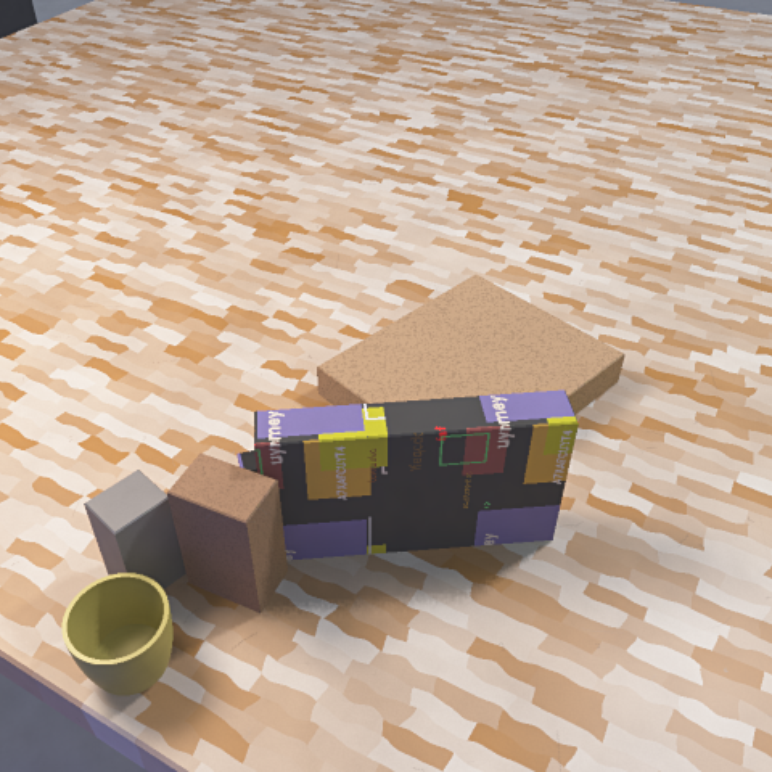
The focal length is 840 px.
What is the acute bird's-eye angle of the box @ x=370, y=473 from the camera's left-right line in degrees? 6 deg
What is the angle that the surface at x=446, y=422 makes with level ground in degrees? 1 deg
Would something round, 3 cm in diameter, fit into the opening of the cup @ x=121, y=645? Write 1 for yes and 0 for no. 1
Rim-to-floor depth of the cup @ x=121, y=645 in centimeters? 3 cm
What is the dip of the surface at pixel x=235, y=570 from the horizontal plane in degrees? 90 deg
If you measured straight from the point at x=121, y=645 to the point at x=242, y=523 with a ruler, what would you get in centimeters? 9 cm
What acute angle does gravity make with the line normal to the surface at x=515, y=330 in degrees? 0 deg
